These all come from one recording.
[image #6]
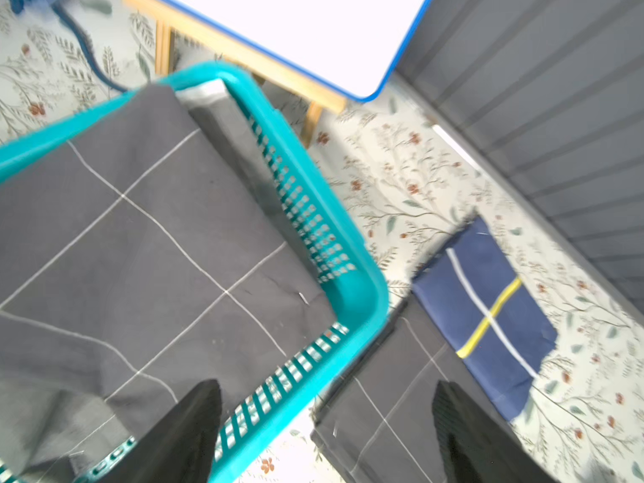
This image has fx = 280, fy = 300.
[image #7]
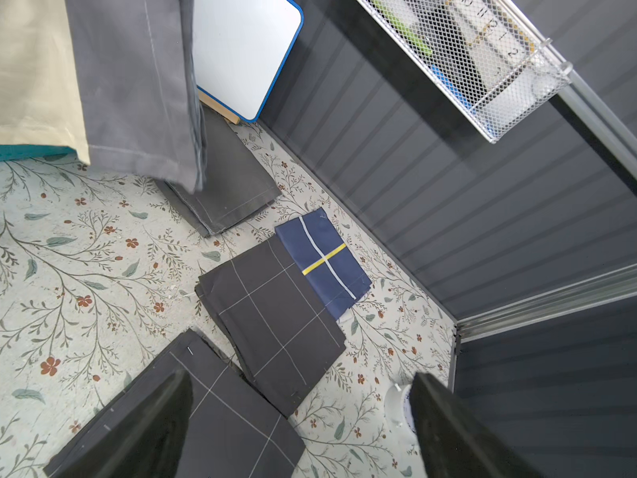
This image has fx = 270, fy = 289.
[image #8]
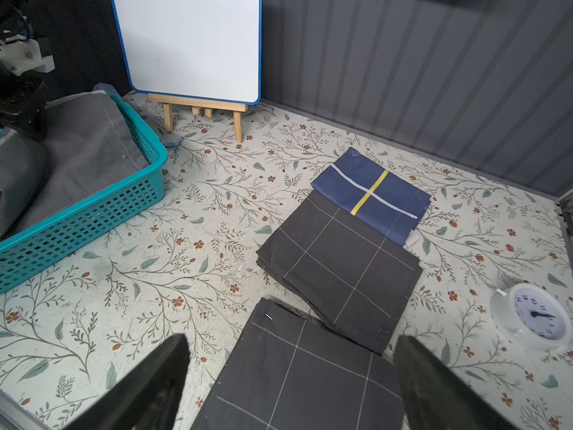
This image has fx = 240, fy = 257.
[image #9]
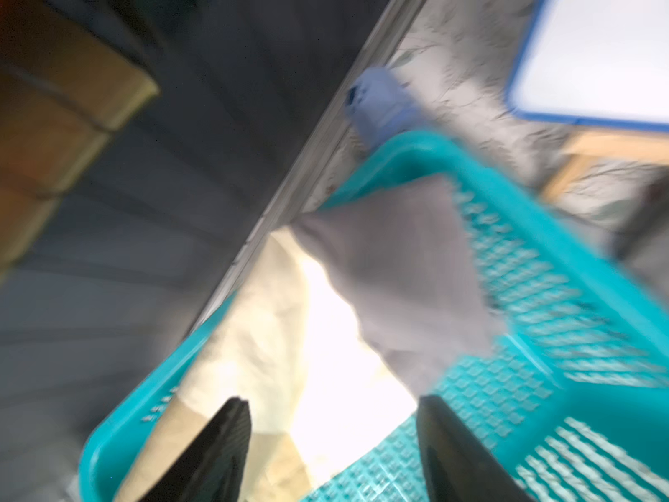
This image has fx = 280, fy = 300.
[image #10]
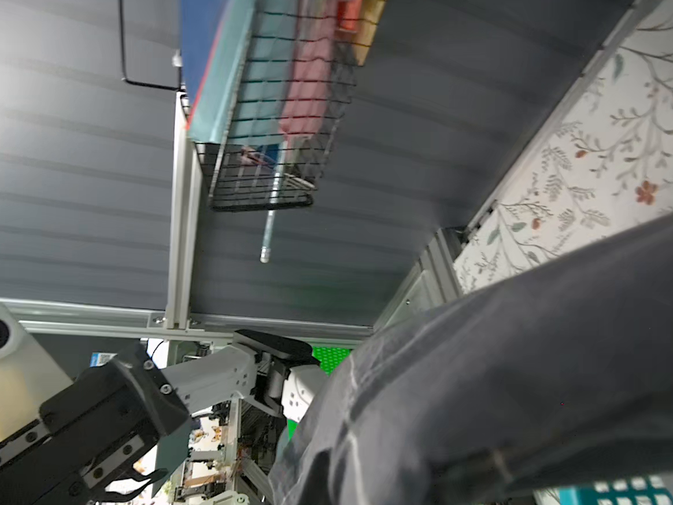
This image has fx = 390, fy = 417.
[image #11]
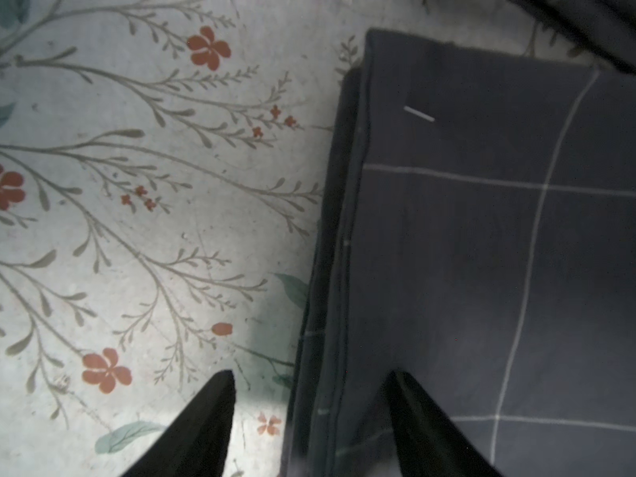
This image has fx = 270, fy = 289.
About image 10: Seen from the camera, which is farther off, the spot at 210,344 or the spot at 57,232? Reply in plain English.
Probably the spot at 210,344.
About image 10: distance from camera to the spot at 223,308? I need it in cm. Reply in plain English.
The camera is 67.6 cm from the spot at 223,308.
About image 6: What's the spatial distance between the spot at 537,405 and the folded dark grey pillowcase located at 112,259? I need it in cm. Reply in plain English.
I get 54.1 cm.
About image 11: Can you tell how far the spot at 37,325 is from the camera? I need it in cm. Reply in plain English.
The spot at 37,325 sits about 10.2 cm away.
